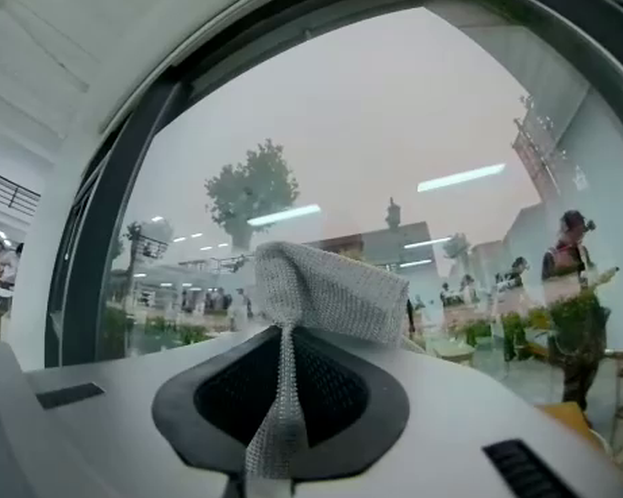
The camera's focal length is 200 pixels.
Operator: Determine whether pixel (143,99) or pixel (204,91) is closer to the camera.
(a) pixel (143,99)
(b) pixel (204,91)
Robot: (a) pixel (143,99)
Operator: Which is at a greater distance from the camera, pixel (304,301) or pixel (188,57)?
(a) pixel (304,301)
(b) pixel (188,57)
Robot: (b) pixel (188,57)
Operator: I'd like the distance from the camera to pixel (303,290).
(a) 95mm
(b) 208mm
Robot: (a) 95mm
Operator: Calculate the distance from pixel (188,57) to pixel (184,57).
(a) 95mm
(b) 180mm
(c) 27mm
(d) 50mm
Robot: (c) 27mm
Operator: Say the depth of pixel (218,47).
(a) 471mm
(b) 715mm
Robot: (b) 715mm
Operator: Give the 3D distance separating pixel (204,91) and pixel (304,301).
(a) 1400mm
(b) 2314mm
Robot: (a) 1400mm
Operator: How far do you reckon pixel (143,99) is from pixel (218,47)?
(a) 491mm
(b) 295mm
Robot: (a) 491mm
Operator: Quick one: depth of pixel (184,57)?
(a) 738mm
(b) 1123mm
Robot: (a) 738mm
